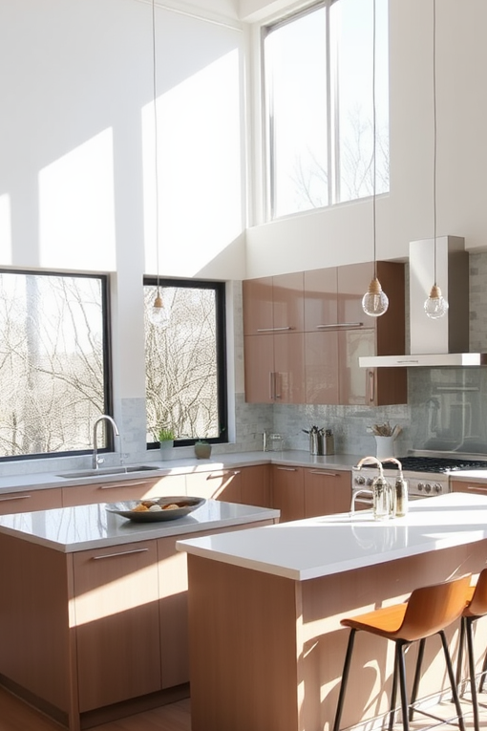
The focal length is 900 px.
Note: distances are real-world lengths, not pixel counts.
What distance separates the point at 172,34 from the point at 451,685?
5722 millimetres

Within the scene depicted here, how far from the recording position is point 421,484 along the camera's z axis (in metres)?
5.90

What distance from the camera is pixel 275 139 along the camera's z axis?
807 cm

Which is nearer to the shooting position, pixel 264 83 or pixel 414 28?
pixel 414 28

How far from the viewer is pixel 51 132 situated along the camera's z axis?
6818mm

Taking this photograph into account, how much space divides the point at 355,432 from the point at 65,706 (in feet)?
12.9

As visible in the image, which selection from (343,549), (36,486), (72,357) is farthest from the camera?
(72,357)

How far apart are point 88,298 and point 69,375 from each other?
2.03 ft

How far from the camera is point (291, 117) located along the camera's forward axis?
7.91 metres

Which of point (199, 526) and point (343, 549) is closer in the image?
point (343, 549)

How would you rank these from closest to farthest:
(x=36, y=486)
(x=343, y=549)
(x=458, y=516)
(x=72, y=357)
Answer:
1. (x=343, y=549)
2. (x=458, y=516)
3. (x=36, y=486)
4. (x=72, y=357)

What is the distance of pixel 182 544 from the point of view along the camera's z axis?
3678 millimetres

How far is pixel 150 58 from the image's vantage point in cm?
745

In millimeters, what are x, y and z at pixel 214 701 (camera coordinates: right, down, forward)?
(-122, 1411, 3722)

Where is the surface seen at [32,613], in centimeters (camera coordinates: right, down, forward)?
(-96, 114, 416)

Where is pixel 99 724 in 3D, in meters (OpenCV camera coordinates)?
(-0.65, 1.63, 4.04)

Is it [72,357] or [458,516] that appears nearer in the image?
[458,516]

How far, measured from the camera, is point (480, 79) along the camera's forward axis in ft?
19.7

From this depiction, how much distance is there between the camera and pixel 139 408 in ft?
23.6

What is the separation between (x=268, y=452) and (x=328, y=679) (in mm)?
4325

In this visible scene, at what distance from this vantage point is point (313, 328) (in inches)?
281

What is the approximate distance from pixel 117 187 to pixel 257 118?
165cm

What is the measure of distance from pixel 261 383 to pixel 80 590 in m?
3.99
